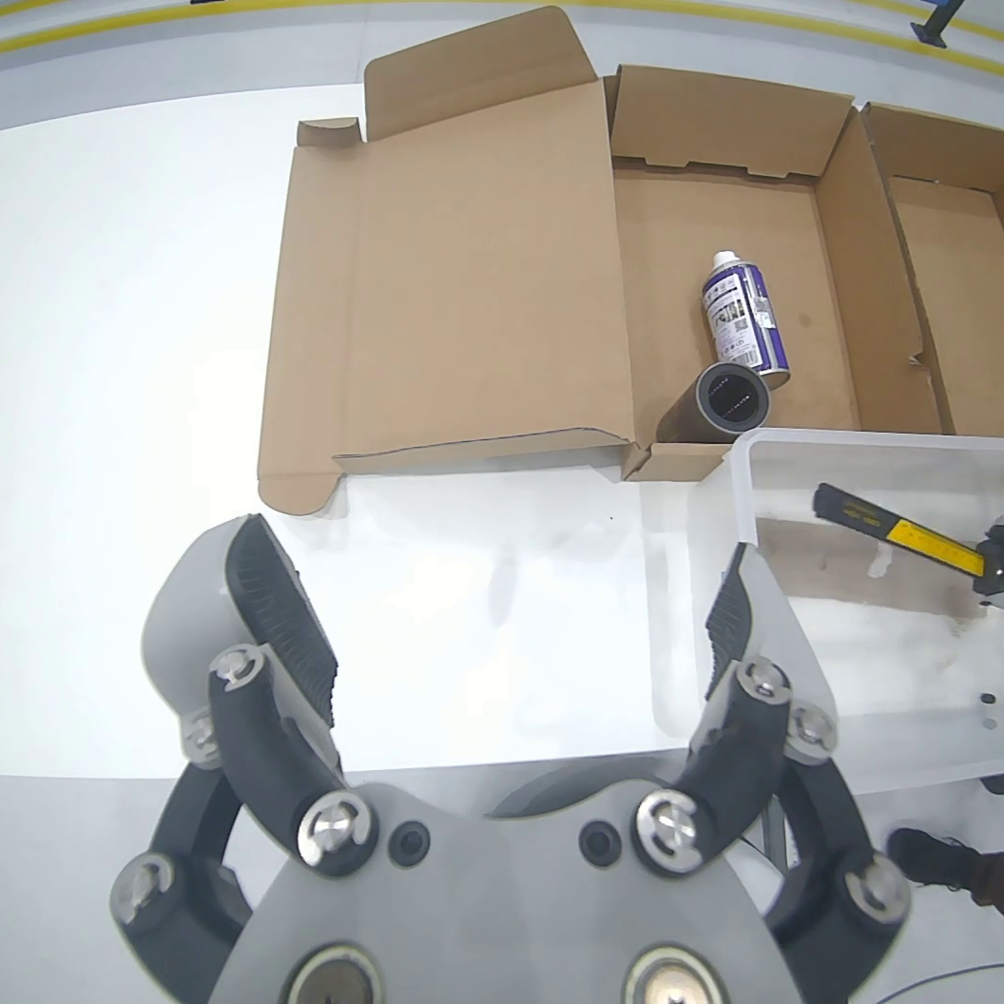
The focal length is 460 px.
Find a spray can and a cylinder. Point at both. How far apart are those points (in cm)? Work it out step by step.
Spray can: at (739, 312), depth ≈ 33.1 cm
Cylinder: at (726, 402), depth ≈ 30.6 cm
Gap across the image ≈ 7.8 cm
Depth gap = 33.1 - 30.6 = 2.5 cm
Distance = √(gap across the image² + depth gap²) = √(7.8² + 2.5²) = 8.2 cm
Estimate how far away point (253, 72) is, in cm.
41.4
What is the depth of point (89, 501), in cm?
33.3
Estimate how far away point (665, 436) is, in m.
0.34
